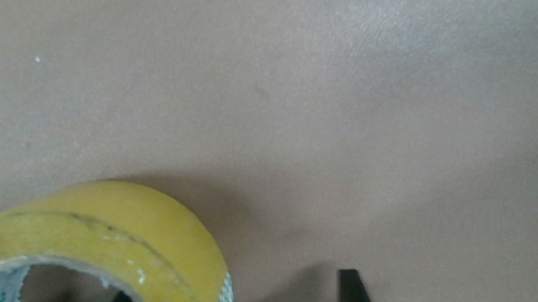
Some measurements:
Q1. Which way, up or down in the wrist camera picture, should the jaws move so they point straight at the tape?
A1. up

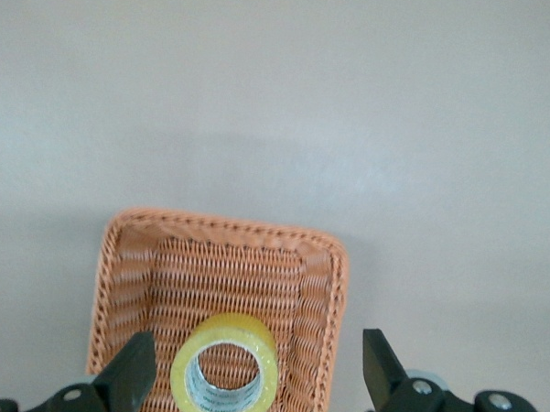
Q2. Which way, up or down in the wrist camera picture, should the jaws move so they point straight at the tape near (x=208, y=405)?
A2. down

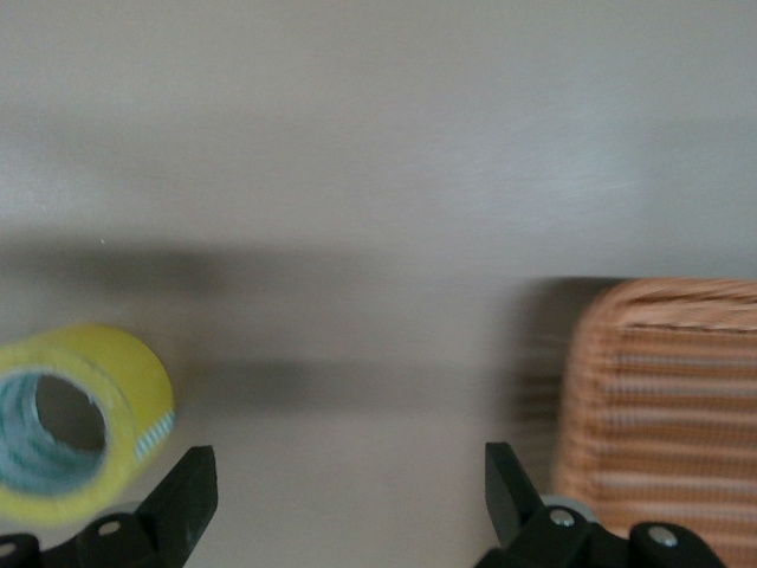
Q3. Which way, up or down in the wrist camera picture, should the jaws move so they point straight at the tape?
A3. down

